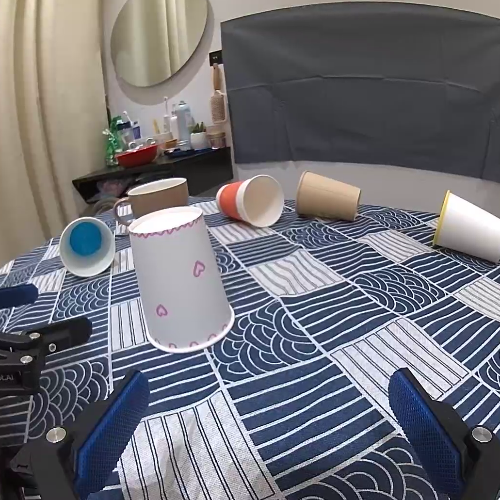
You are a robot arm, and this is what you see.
### How long is the brown paper cup at pixel (320, 196) in reality?
approx. 0.089 m

### Can you tell how far the brown paper cup at pixel (320, 196) is from the camera?
approx. 0.409 m

